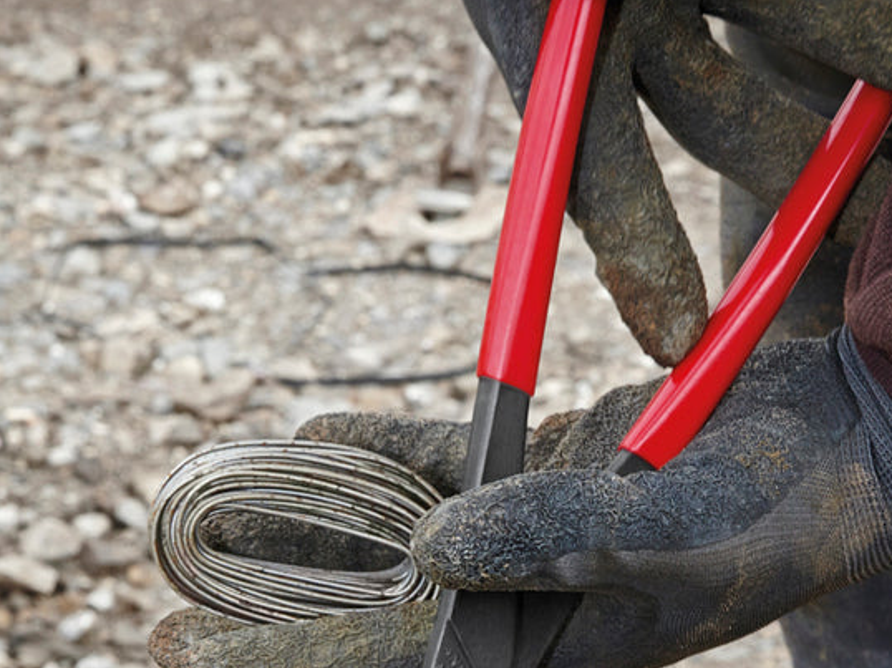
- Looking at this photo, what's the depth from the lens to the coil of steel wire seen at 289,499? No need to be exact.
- Around 0.67 metres
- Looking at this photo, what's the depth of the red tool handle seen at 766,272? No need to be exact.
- Around 0.69 metres
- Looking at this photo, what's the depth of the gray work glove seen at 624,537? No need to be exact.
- Around 0.62 metres
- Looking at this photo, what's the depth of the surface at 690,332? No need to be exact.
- Around 0.68 metres
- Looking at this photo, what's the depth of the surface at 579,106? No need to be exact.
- Around 0.67 metres
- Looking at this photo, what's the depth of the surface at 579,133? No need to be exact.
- Around 0.67 metres
